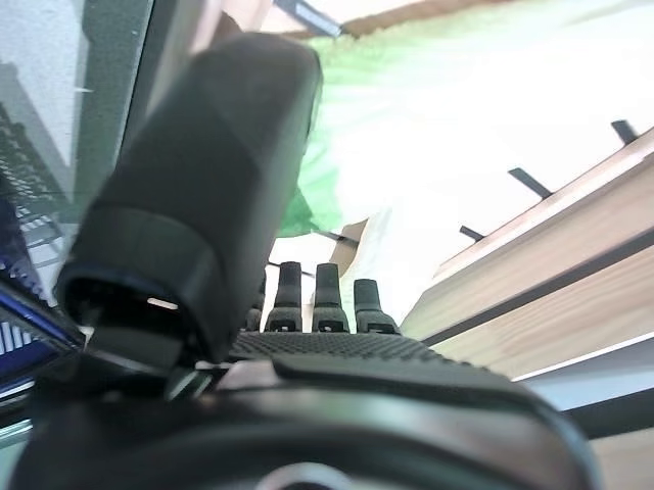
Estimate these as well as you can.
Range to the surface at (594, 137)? Its depth is about 266 mm.
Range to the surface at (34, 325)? Its depth is about 391 mm.
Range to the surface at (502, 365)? Its depth is about 323 mm.
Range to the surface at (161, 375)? Its depth is about 50 mm.
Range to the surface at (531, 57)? Its depth is about 161 mm.
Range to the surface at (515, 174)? Its depth is about 293 mm.
